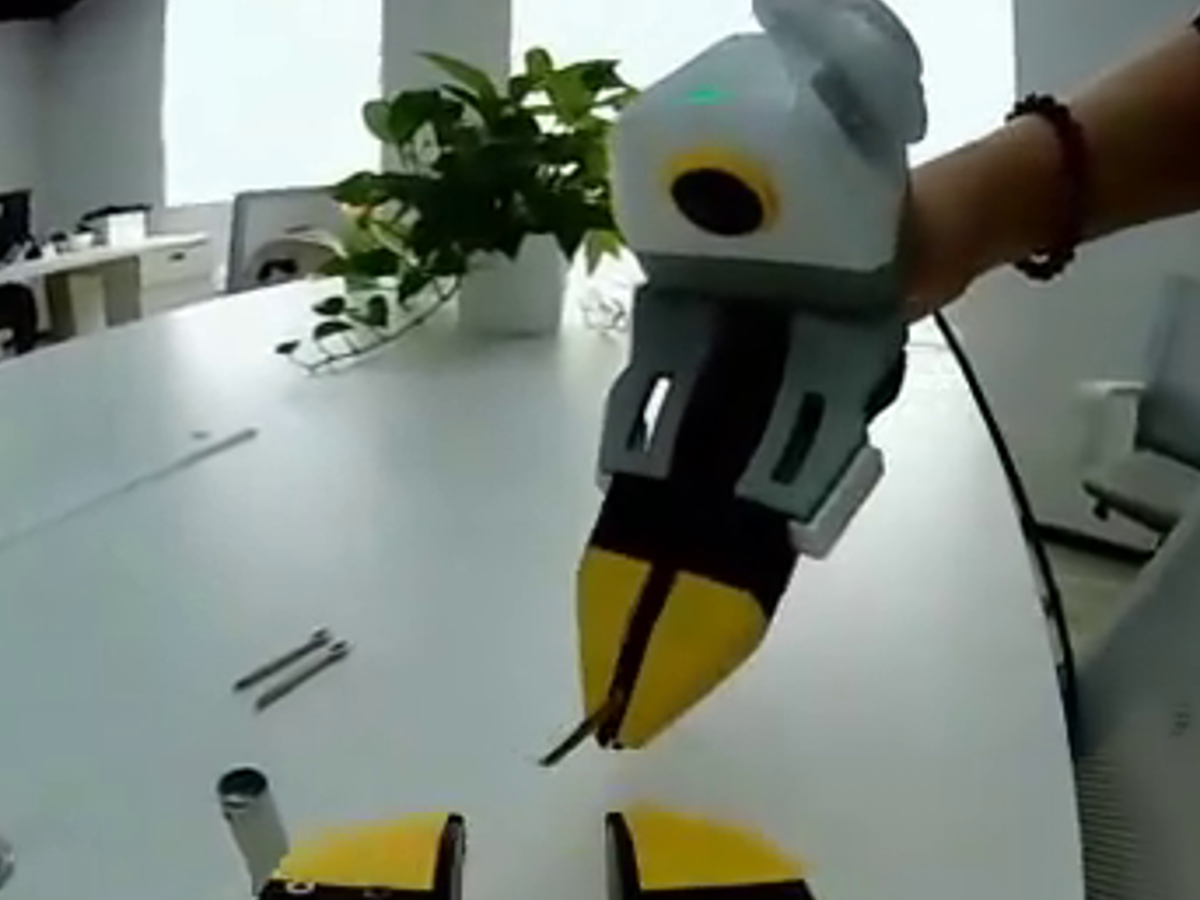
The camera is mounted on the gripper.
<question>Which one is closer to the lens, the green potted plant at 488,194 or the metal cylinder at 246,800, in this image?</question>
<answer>metal cylinder</answer>
